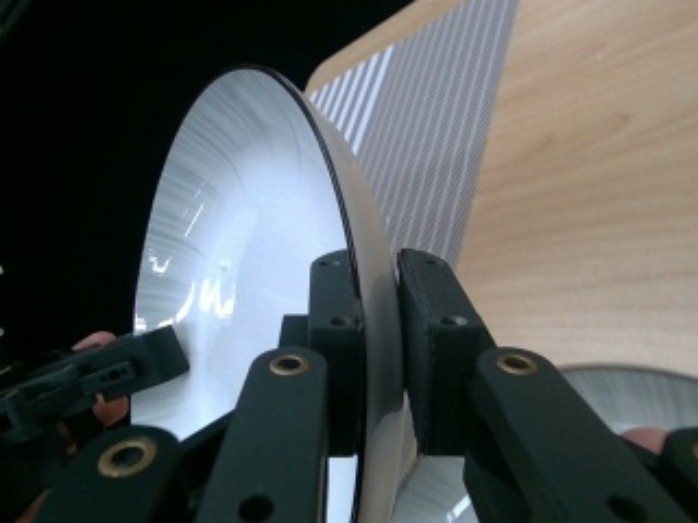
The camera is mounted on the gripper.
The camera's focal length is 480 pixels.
(1) What's the z-distance of the spot at column 273, row 177 from the camera, in cm?
Solution: 18.1
(2) how far is the spot at column 544, row 349 from the spot at column 598, row 59 in real life
Report lengths in cm.
Solution: 18.3
(3) Depth reading at the spot at column 648, row 310, in cm?
Solution: 20.5
(4) camera to the spot at column 544, row 349 longer than camera to the spot at column 315, row 397?
Solution: yes
(5) Please report the distance between the lens and the spot at column 511, row 151. Report lengths in cm.
Solution: 30.8
(6) what is distance of the spot at column 598, row 59 to the camera
Report lengths in cm.
Solution: 28.8
(7) The spot at column 494, row 166 — depth, in cm?
Solution: 31.3
